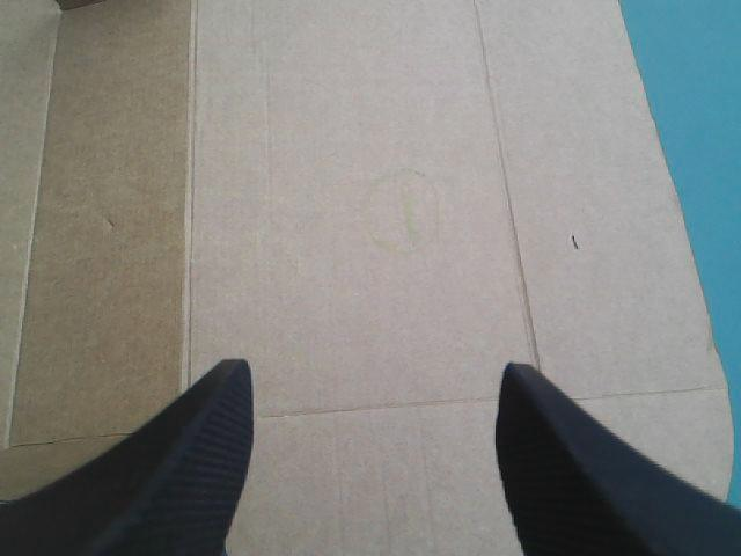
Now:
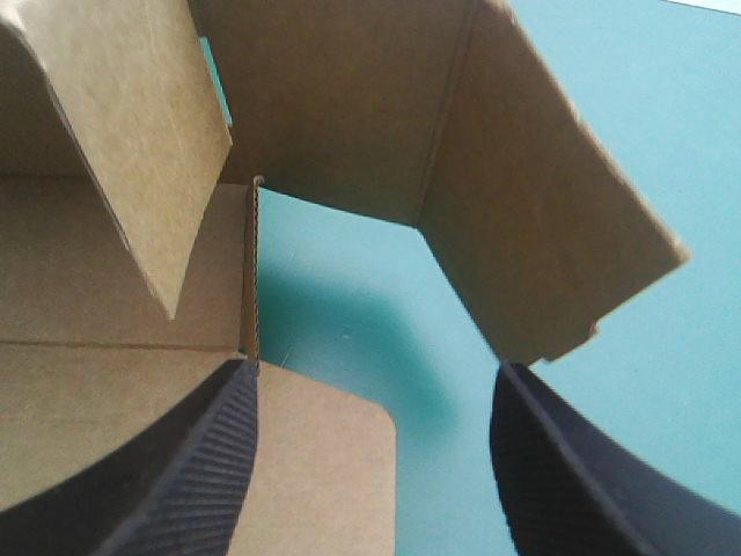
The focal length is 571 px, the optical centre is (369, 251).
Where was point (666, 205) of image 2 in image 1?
out of view
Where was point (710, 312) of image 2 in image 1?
out of view
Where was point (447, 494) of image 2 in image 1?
hidden
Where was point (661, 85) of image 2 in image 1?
out of view
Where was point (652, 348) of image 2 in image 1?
out of view
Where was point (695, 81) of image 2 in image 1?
out of view
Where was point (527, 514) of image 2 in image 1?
on the gripper
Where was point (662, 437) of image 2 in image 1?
out of view
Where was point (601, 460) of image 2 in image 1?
on the gripper
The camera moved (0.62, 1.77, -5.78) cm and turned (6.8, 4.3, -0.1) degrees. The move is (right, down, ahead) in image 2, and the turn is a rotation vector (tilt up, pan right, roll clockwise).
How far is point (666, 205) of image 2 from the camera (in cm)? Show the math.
In image 1: out of view, so can't triangulate
Depth ≈ 43.4 cm
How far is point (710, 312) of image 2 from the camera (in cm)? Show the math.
In image 1: out of view, so can't triangulate
Depth ≈ 39.6 cm
